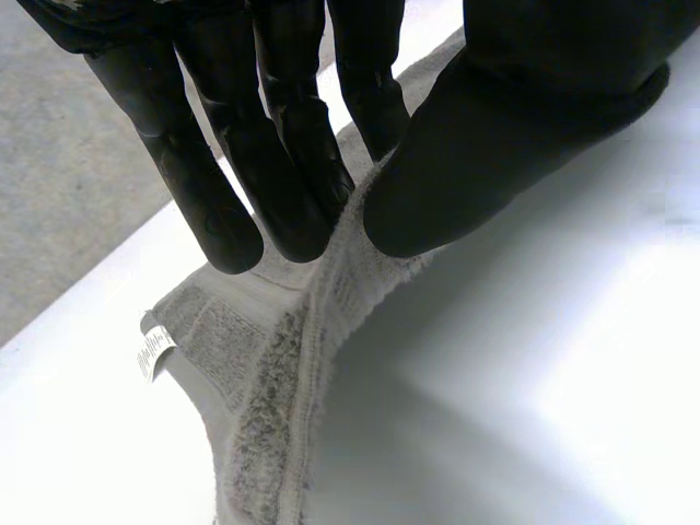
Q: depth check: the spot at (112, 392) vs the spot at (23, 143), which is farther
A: the spot at (23, 143)
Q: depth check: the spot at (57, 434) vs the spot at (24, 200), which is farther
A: the spot at (24, 200)
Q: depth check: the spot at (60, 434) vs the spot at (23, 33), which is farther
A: the spot at (23, 33)
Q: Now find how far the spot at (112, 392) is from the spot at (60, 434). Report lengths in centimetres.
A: 6.2 cm
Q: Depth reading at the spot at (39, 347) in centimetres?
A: 56.9 cm
